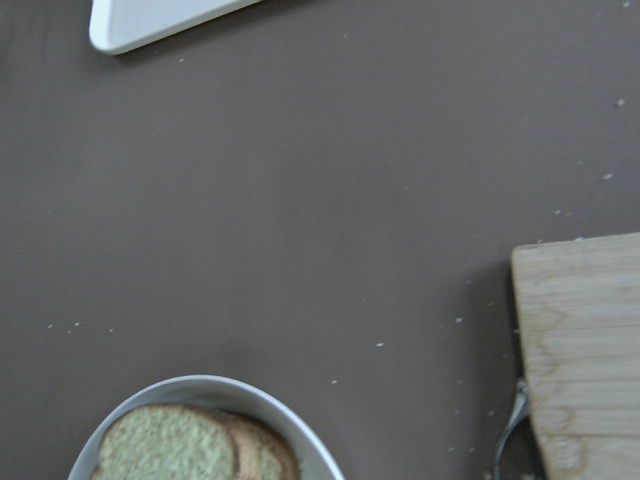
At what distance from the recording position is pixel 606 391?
191mm

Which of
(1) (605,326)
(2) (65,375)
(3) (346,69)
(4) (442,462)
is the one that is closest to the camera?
(1) (605,326)

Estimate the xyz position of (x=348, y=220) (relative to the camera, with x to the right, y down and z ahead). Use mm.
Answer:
(17, -11, 283)

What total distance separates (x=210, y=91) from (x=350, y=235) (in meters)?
0.168

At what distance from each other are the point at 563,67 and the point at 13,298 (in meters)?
0.435

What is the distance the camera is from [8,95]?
0.460m

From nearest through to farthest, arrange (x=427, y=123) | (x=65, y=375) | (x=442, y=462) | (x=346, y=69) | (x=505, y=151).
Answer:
(x=442, y=462), (x=505, y=151), (x=427, y=123), (x=346, y=69), (x=65, y=375)

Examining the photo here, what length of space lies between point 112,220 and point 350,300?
207 mm

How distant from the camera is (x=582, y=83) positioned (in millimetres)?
250

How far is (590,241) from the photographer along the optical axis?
216 mm

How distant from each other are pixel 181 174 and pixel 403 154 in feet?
0.548

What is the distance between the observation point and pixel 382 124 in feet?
0.953

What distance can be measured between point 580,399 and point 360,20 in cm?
26.2

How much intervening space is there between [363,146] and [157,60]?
21.0cm

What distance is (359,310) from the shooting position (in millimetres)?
267

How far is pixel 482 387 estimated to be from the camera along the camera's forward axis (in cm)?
23.2

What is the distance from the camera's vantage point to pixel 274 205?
30.6cm

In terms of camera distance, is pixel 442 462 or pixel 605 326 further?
pixel 442 462

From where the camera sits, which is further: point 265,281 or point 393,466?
point 265,281

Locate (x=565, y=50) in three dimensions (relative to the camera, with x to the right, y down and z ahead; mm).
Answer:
(136, -105, 258)

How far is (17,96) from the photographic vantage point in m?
0.454

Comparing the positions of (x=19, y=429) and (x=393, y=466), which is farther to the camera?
(x=19, y=429)

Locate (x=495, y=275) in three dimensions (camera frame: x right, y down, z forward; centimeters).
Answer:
(9.1, 1.9, 24.3)
